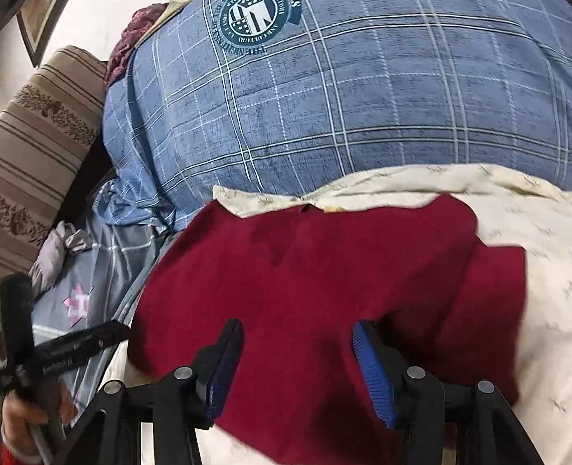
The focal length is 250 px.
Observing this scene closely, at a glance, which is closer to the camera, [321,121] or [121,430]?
[121,430]

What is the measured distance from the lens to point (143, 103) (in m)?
0.437

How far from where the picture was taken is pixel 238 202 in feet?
1.321

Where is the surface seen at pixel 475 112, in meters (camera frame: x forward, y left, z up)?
(0.212, -0.217, 0.148)

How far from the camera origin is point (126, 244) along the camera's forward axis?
1.530 feet

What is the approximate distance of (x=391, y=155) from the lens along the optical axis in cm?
28.9

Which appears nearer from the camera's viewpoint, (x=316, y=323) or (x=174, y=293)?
(x=316, y=323)

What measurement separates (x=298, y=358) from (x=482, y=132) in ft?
1.017

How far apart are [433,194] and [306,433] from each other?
278mm

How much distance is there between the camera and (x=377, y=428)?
0.111 metres

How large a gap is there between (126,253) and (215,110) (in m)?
0.331

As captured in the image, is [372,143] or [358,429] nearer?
[358,429]

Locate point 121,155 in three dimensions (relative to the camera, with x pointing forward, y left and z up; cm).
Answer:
(51.0, 40.0, 19.9)

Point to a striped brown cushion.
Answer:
(26, 141)

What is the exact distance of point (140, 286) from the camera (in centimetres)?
40.7

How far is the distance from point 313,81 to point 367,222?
20.5cm

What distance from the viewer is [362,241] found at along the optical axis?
0.712ft

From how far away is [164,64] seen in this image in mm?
371
